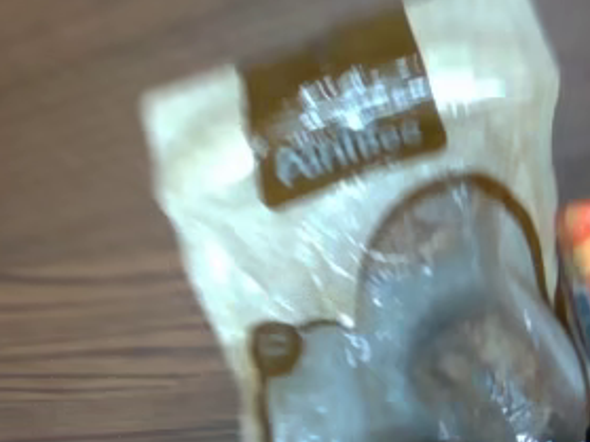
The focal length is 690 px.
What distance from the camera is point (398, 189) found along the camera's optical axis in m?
0.25

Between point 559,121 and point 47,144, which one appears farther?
point 47,144

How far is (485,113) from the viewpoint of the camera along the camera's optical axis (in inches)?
9.87

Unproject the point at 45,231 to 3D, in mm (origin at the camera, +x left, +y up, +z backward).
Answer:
(109, -4, -294)

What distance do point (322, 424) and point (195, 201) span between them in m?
0.10

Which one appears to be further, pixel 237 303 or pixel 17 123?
pixel 17 123

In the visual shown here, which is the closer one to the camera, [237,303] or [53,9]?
[237,303]

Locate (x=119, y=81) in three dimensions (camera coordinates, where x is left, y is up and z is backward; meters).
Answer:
(0.075, 0.060, -0.287)

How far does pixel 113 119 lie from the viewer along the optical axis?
288 millimetres

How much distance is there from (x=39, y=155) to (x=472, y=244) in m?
0.18

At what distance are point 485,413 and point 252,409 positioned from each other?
3.49 inches

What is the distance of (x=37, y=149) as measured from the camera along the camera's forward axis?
29.4 centimetres

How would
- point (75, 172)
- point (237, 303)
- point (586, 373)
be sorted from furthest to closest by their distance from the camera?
1. point (75, 172)
2. point (237, 303)
3. point (586, 373)

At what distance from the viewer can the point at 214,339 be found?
282 mm

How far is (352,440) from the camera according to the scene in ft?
0.88

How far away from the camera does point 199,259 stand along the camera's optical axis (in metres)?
0.28

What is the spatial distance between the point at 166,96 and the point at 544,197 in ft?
0.51

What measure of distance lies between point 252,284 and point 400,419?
0.07m

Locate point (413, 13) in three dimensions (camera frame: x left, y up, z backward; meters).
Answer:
(-0.045, 0.079, -0.259)

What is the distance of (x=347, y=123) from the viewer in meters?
0.26

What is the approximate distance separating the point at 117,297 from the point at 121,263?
14 mm

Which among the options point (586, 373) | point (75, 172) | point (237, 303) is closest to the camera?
point (586, 373)

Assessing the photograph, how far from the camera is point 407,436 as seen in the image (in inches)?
10.44
